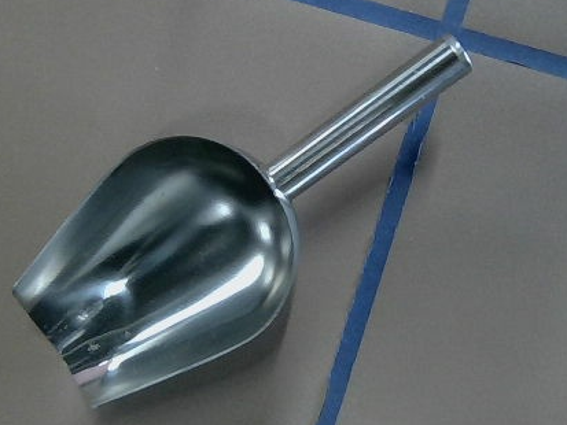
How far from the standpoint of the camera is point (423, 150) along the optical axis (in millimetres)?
306

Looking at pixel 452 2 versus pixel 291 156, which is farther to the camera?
pixel 452 2

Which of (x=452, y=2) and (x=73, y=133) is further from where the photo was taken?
(x=73, y=133)

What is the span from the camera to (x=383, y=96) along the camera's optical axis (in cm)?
26.1

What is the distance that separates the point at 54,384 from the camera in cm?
32.5

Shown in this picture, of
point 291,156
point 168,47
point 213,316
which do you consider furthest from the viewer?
point 168,47

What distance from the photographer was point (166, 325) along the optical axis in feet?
0.979

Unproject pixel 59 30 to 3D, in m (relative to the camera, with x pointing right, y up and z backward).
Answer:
(-0.112, 0.091, -0.330)

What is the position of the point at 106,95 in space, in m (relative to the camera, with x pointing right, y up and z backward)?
(-0.088, 0.058, -0.326)

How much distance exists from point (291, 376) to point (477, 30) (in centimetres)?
19.1

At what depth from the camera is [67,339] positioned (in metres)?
0.307

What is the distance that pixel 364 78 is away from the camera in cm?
31.0

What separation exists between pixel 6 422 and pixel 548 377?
0.891 feet

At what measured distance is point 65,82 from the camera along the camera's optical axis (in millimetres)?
328

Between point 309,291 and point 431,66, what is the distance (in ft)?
0.400

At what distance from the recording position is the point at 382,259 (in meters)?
0.307

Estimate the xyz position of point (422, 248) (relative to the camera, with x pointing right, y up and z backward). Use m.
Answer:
(0.067, -0.018, -0.304)

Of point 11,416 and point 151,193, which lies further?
point 11,416

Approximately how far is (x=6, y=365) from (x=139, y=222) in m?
0.111

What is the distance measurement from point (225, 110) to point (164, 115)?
3.1 centimetres

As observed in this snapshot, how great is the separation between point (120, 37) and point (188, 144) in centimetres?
8.3

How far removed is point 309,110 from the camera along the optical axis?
0.313 m

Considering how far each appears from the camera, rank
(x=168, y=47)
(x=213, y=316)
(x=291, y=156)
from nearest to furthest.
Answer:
(x=291, y=156) < (x=213, y=316) < (x=168, y=47)
